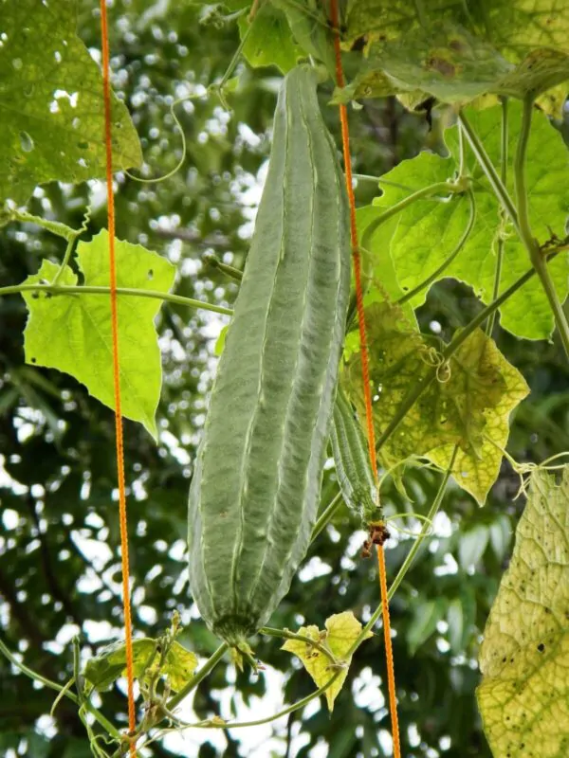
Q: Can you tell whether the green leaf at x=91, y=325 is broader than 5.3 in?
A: No
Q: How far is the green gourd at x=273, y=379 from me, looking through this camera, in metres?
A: Approximately 0.751 m
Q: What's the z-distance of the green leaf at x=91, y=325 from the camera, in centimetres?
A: Approximately 107.9 cm
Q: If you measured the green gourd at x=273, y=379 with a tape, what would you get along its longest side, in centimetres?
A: Approximately 27.2 cm
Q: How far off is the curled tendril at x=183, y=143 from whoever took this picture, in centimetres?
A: Approximately 102.6 cm
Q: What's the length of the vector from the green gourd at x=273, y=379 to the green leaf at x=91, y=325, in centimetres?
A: Approximately 35.4 cm
